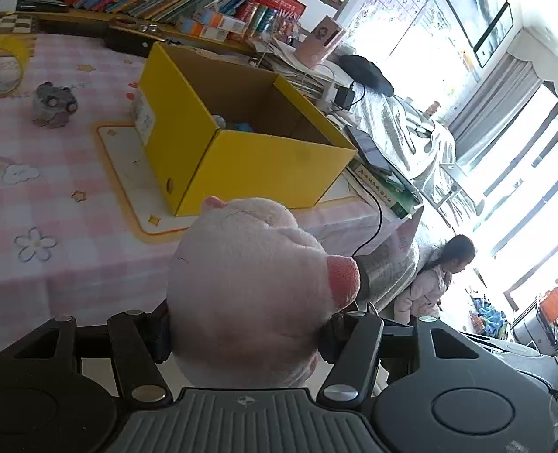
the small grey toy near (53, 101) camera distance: 294mm.
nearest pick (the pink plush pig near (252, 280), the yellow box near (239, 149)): The pink plush pig.
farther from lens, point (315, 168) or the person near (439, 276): The person near (439, 276).
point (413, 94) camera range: 2237mm.
